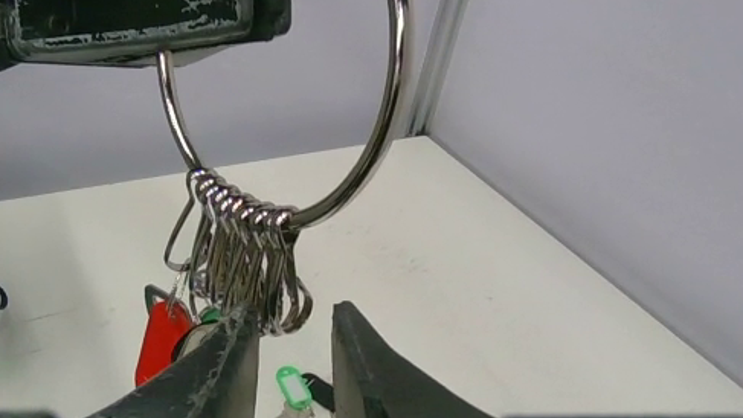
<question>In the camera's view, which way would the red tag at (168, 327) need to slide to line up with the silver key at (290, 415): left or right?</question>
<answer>Right</answer>
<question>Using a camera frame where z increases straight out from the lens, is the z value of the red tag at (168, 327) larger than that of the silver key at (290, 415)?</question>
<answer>No</answer>
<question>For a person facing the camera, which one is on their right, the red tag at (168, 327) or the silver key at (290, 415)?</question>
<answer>The red tag</answer>
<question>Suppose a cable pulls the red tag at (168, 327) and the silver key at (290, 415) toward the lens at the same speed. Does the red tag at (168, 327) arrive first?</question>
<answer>Yes</answer>
